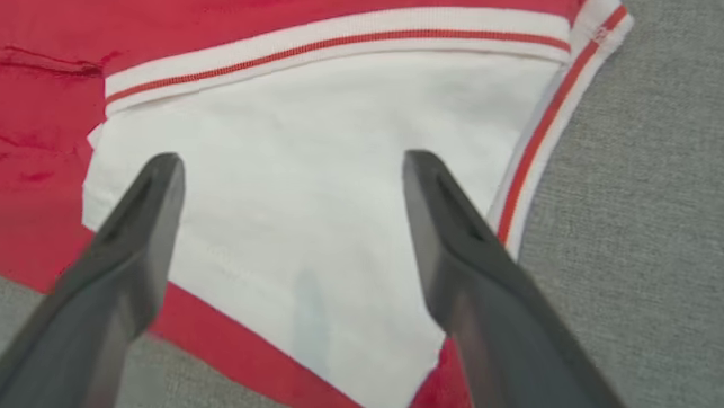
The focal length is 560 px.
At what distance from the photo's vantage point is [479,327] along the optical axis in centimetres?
7.9

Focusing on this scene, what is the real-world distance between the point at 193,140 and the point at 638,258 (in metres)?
0.151

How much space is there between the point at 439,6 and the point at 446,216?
107 millimetres

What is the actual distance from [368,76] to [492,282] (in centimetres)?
11.7

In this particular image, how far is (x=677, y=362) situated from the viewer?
191 mm

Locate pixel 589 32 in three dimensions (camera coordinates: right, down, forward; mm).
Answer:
(73, -56, 188)

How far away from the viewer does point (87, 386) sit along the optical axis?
6.4 centimetres

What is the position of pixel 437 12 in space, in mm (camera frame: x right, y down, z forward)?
(24, -61, 177)

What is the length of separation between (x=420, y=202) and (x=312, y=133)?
99mm

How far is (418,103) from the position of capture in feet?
0.603

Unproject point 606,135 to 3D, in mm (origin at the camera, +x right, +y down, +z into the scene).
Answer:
(80, -23, 197)

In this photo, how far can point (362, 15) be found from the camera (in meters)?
0.183

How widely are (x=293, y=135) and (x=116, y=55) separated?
80 mm

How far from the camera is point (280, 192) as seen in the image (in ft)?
0.634

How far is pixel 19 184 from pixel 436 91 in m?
0.165

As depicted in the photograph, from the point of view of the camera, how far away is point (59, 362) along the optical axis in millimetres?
63

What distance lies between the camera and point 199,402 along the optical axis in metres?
0.216

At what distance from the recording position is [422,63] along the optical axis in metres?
0.179
